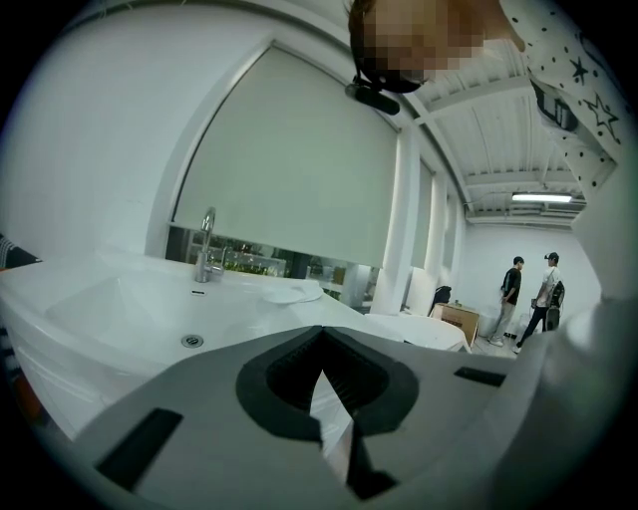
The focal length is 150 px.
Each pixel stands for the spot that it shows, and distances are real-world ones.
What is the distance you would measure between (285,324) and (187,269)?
41.3 centimetres

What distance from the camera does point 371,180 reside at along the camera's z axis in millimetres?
1170

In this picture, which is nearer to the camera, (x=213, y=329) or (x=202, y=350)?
(x=202, y=350)

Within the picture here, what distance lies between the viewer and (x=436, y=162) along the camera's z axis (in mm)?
1677

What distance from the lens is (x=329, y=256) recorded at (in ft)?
3.316

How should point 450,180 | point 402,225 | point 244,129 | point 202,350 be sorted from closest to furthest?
point 202,350 → point 244,129 → point 402,225 → point 450,180

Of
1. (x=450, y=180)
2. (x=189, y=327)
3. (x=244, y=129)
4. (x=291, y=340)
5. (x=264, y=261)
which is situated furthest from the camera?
(x=450, y=180)

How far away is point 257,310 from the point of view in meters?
0.495

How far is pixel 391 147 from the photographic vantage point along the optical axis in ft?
4.271

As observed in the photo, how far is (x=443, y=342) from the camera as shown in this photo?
779 millimetres

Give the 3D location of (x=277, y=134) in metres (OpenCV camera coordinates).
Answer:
(-0.255, -0.702, 0.743)

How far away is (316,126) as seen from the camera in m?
0.861

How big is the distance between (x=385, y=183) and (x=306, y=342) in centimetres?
150.8

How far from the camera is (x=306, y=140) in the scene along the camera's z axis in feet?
2.755

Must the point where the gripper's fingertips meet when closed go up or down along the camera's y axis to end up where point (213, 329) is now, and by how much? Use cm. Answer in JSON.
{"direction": "down", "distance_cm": 19.0}

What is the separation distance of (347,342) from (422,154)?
2501 mm

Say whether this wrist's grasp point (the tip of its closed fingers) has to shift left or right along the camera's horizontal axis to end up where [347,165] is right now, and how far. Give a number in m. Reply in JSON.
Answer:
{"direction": "right", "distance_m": 0.191}

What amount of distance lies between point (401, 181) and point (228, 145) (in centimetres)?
146.5

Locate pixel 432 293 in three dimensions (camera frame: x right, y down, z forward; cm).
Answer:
(150.6, 54.9, 173.2)

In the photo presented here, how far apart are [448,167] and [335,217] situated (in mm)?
2460

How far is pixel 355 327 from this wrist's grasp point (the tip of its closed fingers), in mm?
341

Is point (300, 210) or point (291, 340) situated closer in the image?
point (291, 340)

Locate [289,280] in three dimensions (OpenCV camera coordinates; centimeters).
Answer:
(-13.9, 12.4, 66.2)

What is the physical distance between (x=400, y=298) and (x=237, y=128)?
1763 millimetres

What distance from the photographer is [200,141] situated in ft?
1.777

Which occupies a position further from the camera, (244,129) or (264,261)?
(264,261)

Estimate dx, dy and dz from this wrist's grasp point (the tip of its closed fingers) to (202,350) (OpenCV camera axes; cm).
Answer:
(-33.4, 21.7, 20.1)
